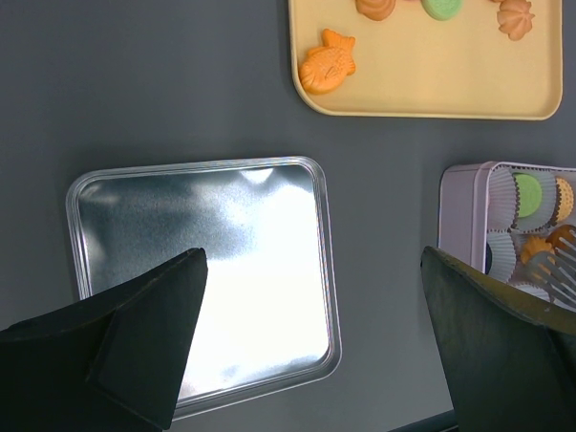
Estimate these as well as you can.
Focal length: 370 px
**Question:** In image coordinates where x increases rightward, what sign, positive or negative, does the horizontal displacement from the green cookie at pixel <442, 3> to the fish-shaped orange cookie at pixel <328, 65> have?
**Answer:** negative

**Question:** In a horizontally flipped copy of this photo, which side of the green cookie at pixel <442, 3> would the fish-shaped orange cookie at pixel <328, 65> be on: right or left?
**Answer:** right

